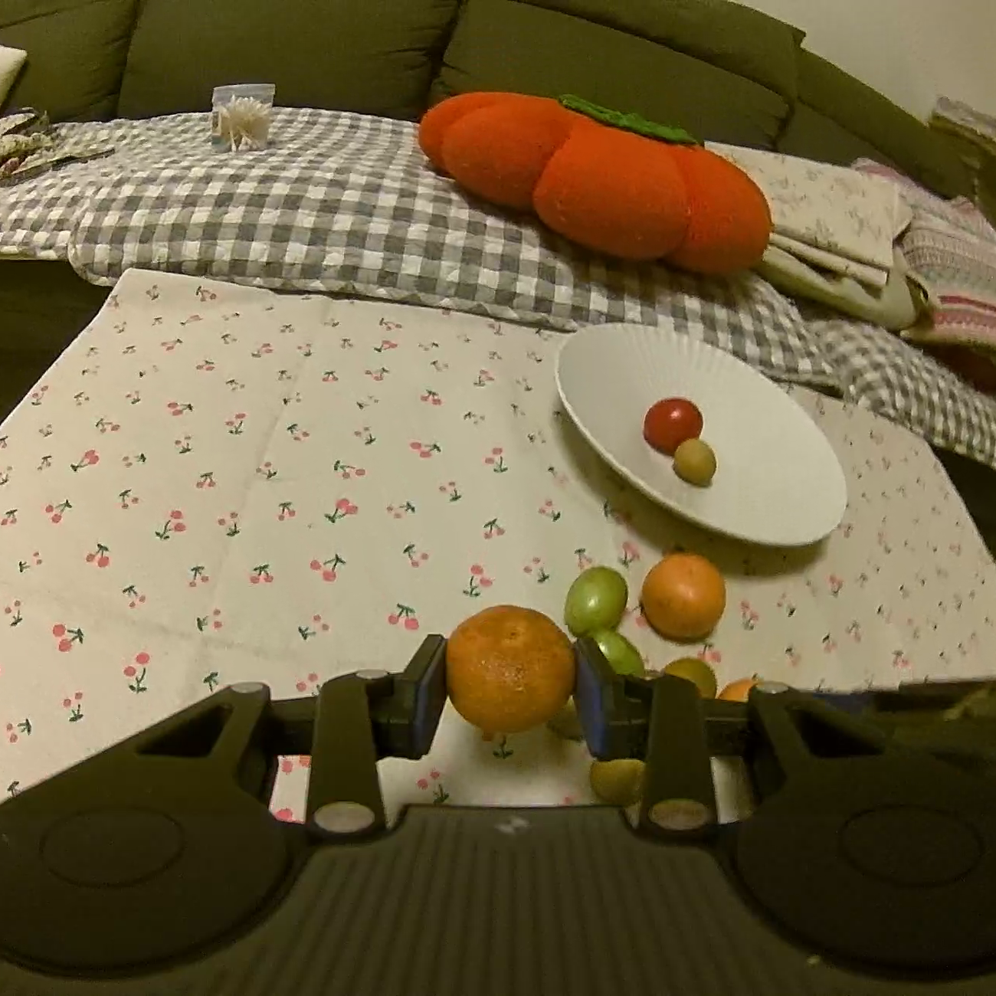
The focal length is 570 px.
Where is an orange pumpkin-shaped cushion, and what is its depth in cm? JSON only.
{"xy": [618, 191], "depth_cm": 38.5}
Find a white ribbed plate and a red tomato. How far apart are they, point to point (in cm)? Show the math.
White ribbed plate: at (776, 489), depth ≈ 35.2 cm
Red tomato: at (673, 420), depth ≈ 34.8 cm
Difference across the image ≈ 8.6 cm
Depth difference = 35.2 − 34.8 = 0.4 cm
Distance = √(difference across the image² + depth difference²) = √(8.6² + 0.4²) = 8.6 cm
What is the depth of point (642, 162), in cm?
39.5
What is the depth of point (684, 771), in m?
0.07
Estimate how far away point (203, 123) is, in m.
0.59
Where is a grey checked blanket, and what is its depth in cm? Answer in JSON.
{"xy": [342, 209], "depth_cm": 39.5}
